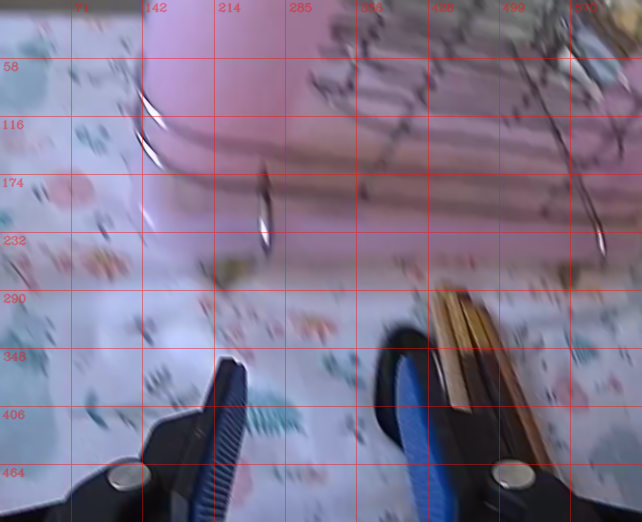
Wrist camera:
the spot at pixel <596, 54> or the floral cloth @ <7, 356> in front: floral cloth @ <7, 356>
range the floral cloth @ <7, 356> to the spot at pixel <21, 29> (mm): 189
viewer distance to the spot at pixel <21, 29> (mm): 252
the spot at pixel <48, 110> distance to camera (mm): 230
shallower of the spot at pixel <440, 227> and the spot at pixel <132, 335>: spot at pixel <132, 335>
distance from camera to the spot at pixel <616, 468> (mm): 213
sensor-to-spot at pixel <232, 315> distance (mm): 200
